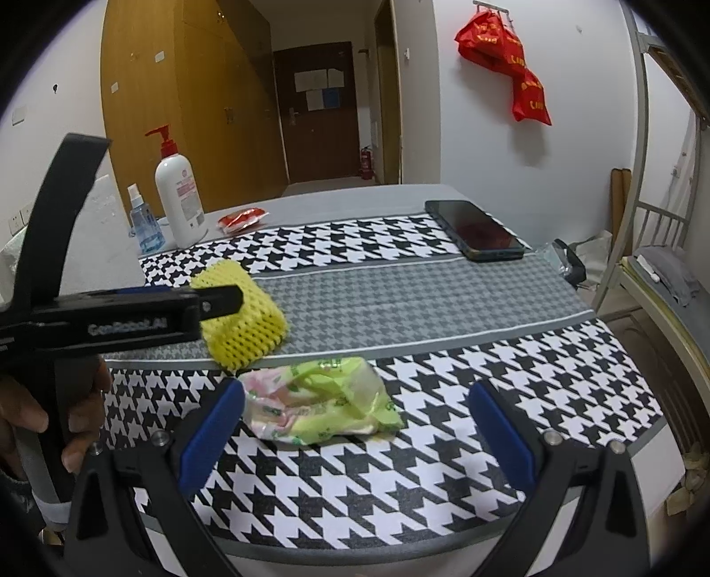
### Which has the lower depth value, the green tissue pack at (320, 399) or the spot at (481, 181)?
green tissue pack at (320, 399)

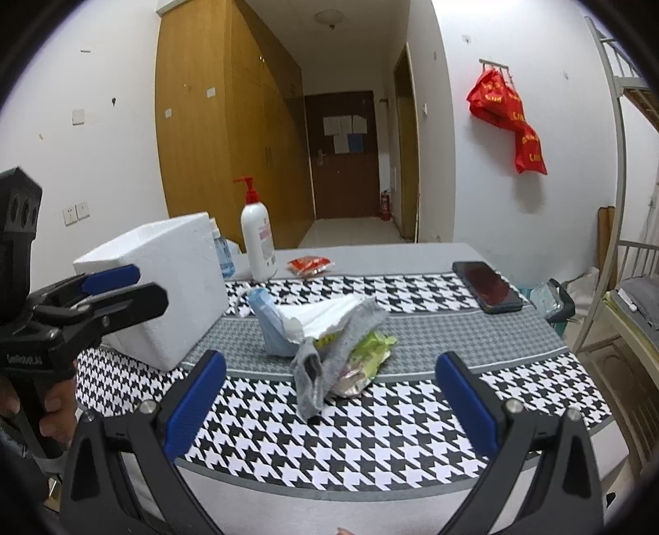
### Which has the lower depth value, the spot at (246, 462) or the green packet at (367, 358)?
spot at (246, 462)

